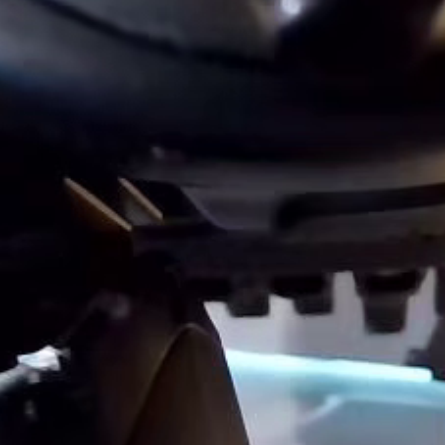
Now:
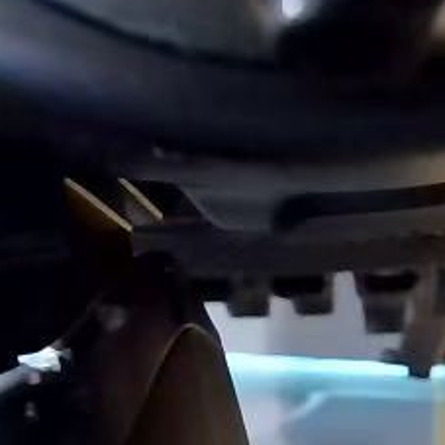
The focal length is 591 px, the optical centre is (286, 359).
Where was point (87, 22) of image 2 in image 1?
on the gripper
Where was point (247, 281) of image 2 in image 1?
on the gripper
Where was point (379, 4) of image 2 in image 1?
on the gripper
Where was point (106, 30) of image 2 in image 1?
on the gripper
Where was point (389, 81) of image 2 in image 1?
on the gripper
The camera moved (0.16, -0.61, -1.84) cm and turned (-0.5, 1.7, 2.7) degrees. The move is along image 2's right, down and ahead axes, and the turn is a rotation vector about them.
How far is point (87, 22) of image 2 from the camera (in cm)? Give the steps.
Match in image 1: it moves with the camera, so can't triangulate
Depth ≈ 5.4 cm
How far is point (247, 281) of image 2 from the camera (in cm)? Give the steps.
Match in image 1: it moves with the camera, so can't triangulate
Depth ≈ 8.5 cm
